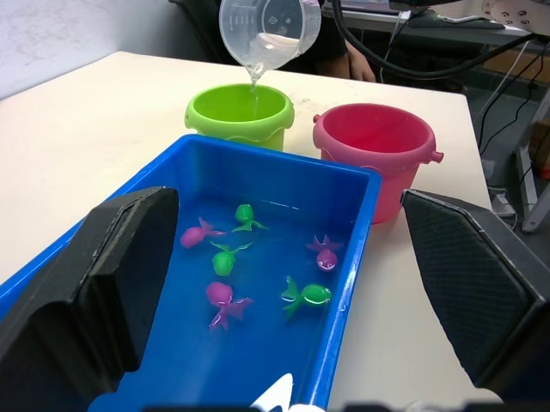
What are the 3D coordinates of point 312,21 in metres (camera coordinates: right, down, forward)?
(0.039, -0.193, 0.354)

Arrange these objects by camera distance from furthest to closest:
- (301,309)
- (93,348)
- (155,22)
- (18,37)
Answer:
(155,22), (18,37), (301,309), (93,348)

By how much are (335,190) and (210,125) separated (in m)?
0.139

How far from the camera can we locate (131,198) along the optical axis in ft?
0.252

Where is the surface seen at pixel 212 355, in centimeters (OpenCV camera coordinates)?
(-4.3, 10.2, 22.9)

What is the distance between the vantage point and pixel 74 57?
713mm

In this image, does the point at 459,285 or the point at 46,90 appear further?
the point at 46,90

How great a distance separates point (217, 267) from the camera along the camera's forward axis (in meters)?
0.278

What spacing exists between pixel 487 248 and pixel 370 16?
107.5 cm

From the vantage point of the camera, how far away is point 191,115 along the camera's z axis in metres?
0.344

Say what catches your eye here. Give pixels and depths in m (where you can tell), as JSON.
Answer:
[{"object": "cup", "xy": [268, 33]}, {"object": "green bucket", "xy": [239, 114], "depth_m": 0.418}]

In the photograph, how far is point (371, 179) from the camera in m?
0.280

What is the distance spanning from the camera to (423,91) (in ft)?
2.114

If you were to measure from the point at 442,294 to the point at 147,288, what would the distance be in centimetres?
6.9

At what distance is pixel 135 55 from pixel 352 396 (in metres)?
0.880

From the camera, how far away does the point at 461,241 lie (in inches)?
2.83

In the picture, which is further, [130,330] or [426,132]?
[426,132]

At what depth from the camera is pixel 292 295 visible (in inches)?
10.36
